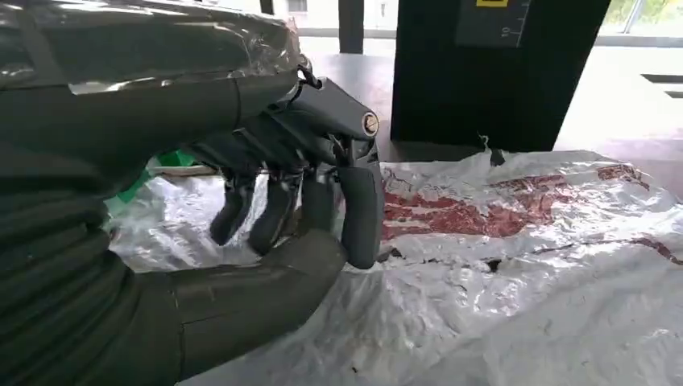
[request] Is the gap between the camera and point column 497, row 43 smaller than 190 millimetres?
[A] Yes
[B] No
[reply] [B]
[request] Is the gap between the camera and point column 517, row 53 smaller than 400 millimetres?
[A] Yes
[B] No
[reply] [A]
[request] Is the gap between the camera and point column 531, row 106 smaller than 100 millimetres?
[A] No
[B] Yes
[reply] [A]
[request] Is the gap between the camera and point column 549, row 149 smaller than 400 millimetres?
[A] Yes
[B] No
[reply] [A]
